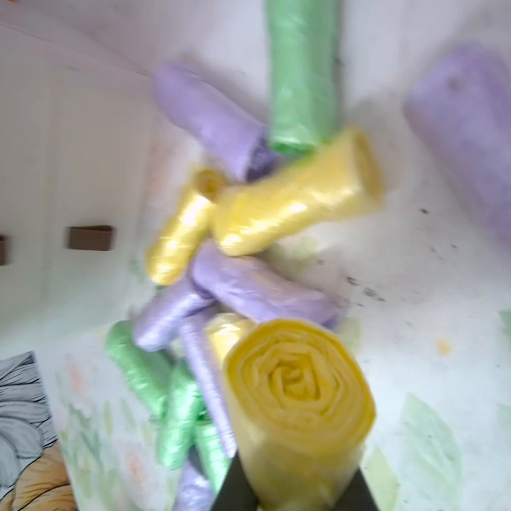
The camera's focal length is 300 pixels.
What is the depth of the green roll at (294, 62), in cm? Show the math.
Physical size: about 3.4 cm
Opposite edges: (271, 62), (335, 62)
Size in pixels = 335 - 271 = 64 px
Depth = focal length * physical size / size in pixels = 300 * 3.4 / 64 = 15.9 cm
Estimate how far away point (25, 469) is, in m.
0.555
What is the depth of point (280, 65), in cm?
15.7
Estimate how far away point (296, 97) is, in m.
0.155
